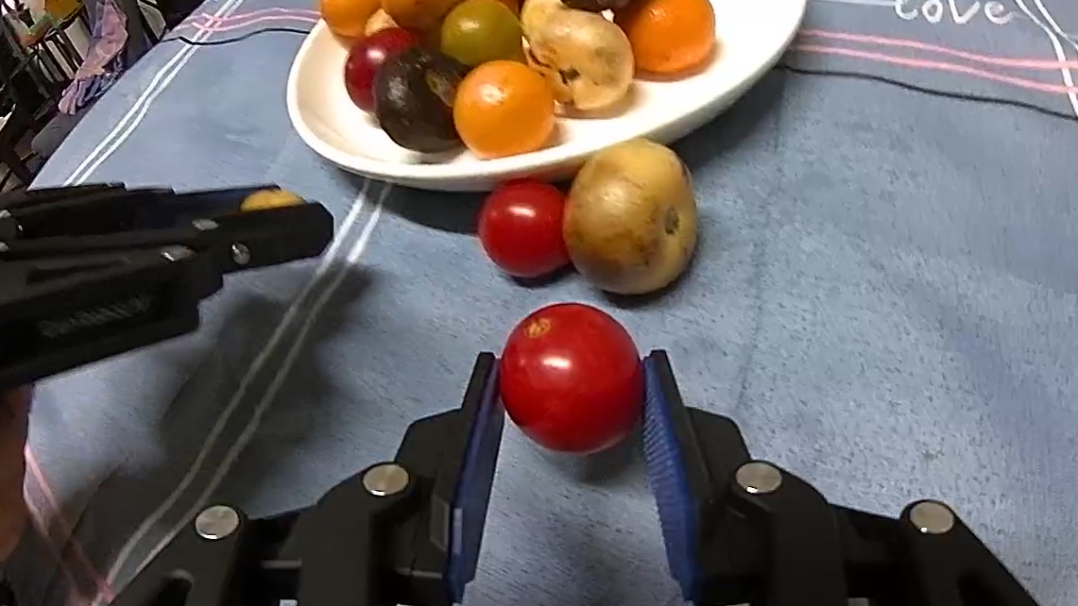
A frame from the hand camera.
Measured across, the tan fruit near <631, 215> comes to 4.0 centimetres.
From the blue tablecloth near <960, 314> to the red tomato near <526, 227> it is 13.8 centimetres.
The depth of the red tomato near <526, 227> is 17.9 centimetres.
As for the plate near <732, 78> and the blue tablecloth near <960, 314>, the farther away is the plate.
